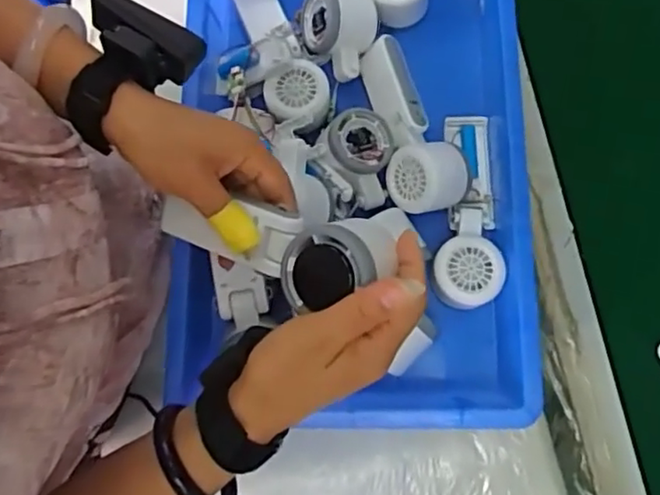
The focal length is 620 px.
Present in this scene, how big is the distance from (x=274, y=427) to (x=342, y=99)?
0.32m

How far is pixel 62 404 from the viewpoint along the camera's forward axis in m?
0.31

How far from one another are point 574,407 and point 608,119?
1.376ft

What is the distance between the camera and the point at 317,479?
0.55 m

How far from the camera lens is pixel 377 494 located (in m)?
0.54

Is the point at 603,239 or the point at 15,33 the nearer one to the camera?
the point at 15,33

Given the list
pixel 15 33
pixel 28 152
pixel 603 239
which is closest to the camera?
pixel 28 152

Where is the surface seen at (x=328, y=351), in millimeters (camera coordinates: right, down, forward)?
(0, 52, 331)

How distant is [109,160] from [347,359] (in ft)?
0.85

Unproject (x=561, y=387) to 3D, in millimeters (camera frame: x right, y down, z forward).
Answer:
(199, 117, 540)

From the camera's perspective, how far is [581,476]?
52.8 centimetres

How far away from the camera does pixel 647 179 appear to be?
77.8cm

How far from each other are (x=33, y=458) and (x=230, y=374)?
12.1 cm

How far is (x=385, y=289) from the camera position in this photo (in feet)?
1.06

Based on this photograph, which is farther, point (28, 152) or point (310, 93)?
point (310, 93)

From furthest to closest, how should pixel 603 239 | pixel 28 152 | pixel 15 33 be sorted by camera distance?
pixel 603 239 → pixel 15 33 → pixel 28 152

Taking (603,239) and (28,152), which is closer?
(28,152)

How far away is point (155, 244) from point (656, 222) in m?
0.62

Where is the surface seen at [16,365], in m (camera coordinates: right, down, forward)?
(-0.144, 0.052, 0.297)

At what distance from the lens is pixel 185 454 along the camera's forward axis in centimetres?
37.1

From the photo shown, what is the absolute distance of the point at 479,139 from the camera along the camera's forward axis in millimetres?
563

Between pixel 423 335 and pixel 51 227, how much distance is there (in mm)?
296

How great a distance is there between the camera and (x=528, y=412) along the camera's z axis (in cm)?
47.4
